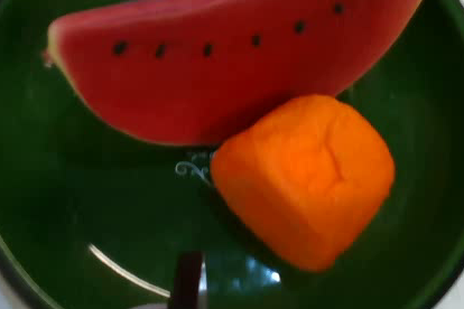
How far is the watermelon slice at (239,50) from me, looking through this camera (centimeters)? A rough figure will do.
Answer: Roughly 26 cm.
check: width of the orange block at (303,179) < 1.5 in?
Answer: Nope.
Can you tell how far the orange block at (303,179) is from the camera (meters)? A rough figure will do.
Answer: Approximately 0.24 m.
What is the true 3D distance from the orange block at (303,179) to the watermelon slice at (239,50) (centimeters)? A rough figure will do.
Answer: They're about 6 cm apart.
